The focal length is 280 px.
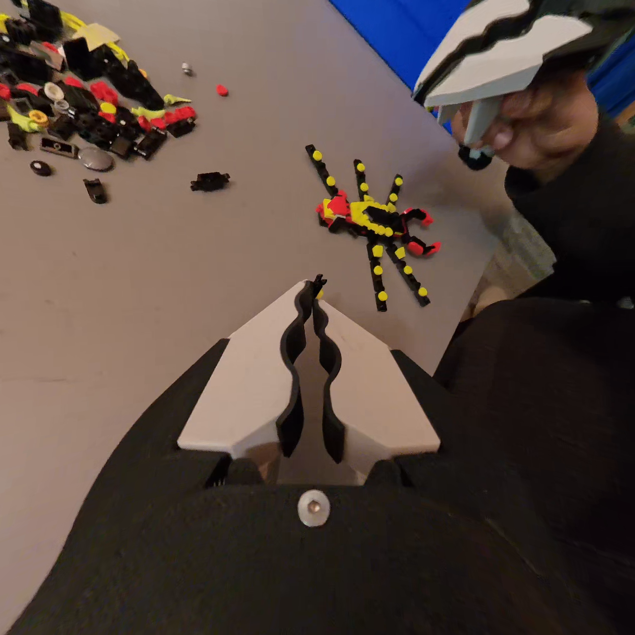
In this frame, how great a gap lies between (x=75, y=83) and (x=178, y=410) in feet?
0.76

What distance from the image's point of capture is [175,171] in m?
0.19

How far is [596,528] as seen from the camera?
14.6 centimetres

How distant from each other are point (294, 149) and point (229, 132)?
0.06 metres

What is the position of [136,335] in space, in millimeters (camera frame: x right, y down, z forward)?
(-98, 10, 149)

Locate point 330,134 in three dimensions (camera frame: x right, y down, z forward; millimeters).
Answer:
(13, -183, 279)

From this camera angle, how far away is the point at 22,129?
15.5 cm

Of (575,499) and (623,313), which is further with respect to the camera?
(623,313)

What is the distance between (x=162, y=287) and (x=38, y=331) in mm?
57

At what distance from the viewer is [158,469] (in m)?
0.06

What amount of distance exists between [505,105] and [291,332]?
0.719 ft

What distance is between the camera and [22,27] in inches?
6.52

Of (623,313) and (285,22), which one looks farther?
(285,22)

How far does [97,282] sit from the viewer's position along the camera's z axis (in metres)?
0.15

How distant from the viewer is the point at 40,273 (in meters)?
0.14

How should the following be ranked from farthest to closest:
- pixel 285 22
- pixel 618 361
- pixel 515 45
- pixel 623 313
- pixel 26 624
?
pixel 285 22 → pixel 623 313 → pixel 618 361 → pixel 515 45 → pixel 26 624

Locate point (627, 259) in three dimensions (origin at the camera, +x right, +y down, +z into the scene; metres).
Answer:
(0.314, -0.059, 0.280)

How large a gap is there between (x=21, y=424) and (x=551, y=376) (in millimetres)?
324

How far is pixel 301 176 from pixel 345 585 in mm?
261

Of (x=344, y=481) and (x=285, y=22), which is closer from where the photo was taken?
(x=344, y=481)

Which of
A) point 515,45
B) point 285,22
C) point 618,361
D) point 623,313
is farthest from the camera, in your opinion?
point 285,22

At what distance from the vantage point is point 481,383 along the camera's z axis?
227 mm

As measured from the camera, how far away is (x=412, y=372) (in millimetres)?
85
